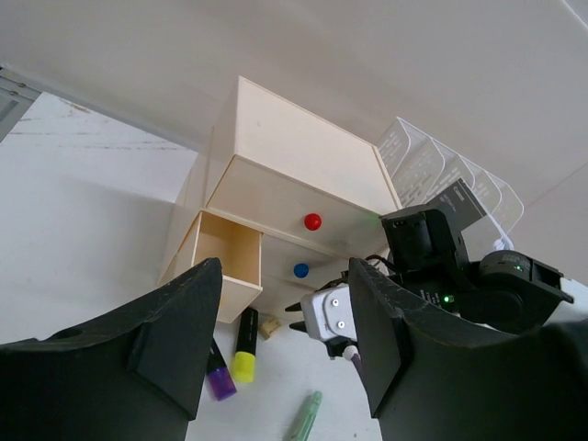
(1) Relative to the yellow highlighter at [245, 345], does the gripper go away from or toward it when sliding slightly right in the camera's view?
Solution: Away from.
(2) To close the horizontal gap between the yellow highlighter at [245, 345] and the gripper by moving only the yellow highlighter at [245, 345], should it be shifted left or right?
Solution: Right.
